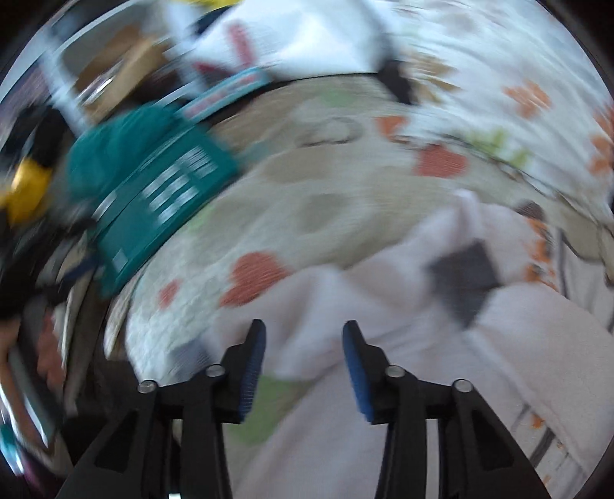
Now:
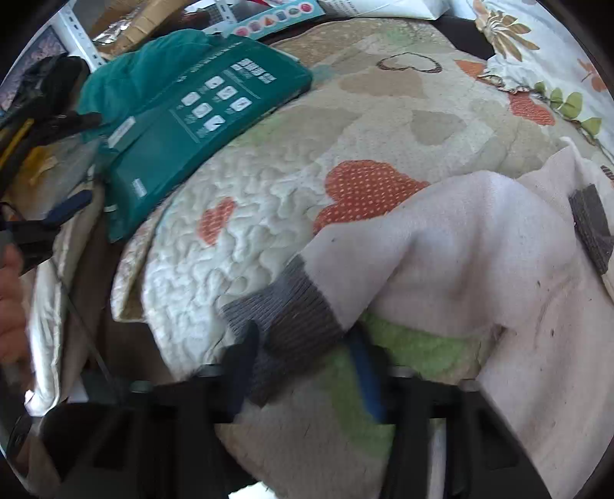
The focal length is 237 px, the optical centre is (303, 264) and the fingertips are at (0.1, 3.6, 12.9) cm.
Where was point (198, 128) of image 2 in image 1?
[157, 217]
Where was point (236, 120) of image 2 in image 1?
[183, 210]
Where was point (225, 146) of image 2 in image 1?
[177, 232]
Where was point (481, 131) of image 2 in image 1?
[365, 208]
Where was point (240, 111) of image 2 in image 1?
[187, 202]
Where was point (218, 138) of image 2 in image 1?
[171, 226]
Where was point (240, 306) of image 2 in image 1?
[178, 352]
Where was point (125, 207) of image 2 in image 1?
[111, 270]
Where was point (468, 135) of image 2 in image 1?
[350, 215]
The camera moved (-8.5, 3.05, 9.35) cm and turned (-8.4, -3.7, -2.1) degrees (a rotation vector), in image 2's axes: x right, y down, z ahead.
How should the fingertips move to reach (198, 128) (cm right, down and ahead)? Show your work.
Same point in image 1: (157, 217)
Lens distortion: too large to triangulate
Depth: about 23.0 cm
Right of the camera: about -12.7 cm
Down from the camera: about -16.3 cm
From the fingertips = (right, down, depth) - fingertips = (-12.7, -16.3, 23.0) - (0.1, 3.6, 12.9) = (-12.8, -19.9, 10.1) cm
Would closing now pinch that exact spot? no
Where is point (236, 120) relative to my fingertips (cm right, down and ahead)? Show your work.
Same point in image 1: (183, 210)
Lens distortion: too large to triangulate
Depth: about 23.2 cm
Right of the camera: about -7.9 cm
Down from the camera: about -16.9 cm
From the fingertips = (right, down, depth) - fingertips = (-7.9, -16.9, 23.2) - (0.1, 3.6, 12.9) = (-8.0, -20.5, 10.3) cm
Would closing now pinch that exact spot? no
